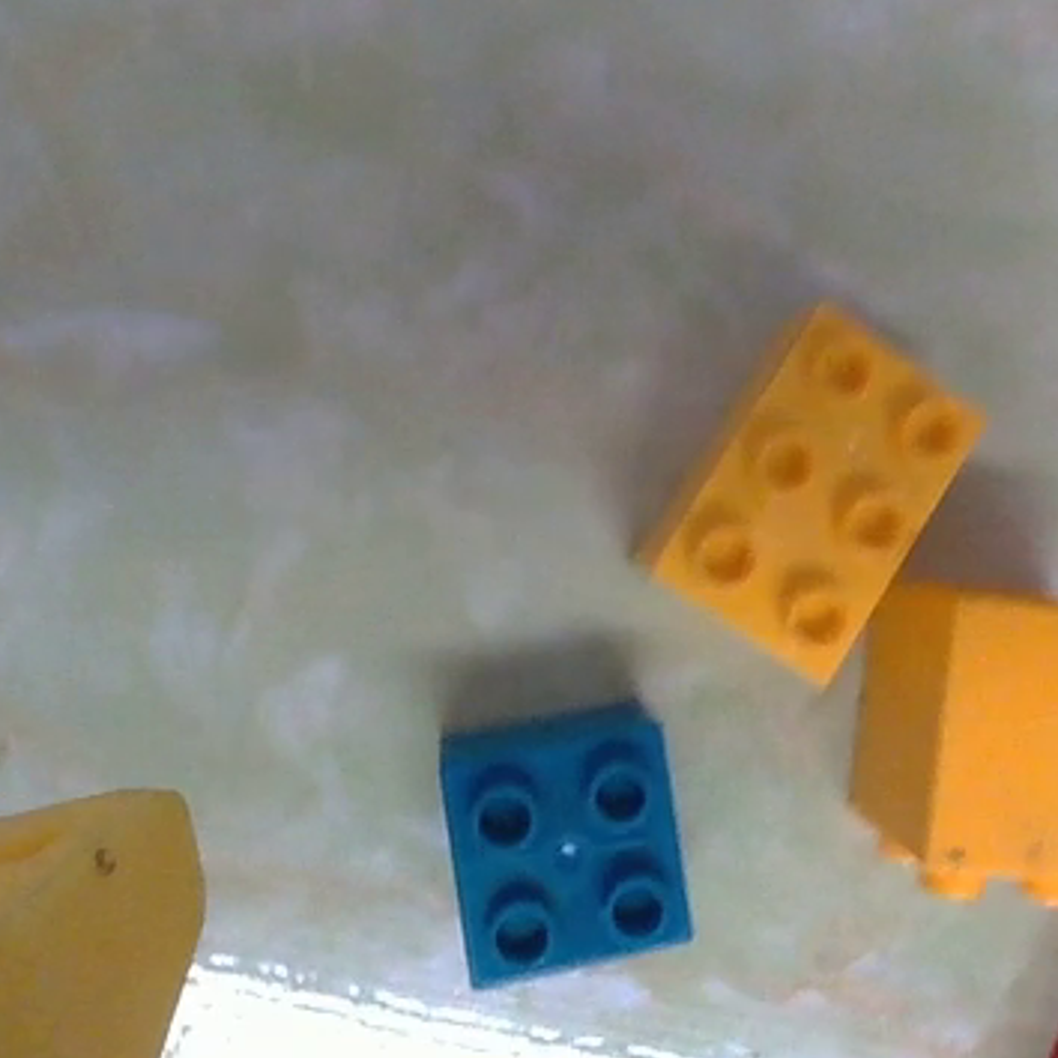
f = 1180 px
Do you think the yellow brick at [784, 536] is narrow enough for the gripper fingers if they open to 20 mm? Return JSON. Answer: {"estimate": false}
Horizontally in the photo, is the path from the yellow brick at [784, 536] to the blue brick at [560, 805] to the right or to the left? Return JSON. Answer: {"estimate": "left"}
Is the blue brick at [560, 805] too wide to be grasped by fingers that can open only to 10 mm? Return JSON. Answer: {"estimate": true}
Tell me whether the yellow brick at [784, 536] needs to go down or up in the image to reach the blue brick at [560, 805]. Return JSON. Answer: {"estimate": "down"}
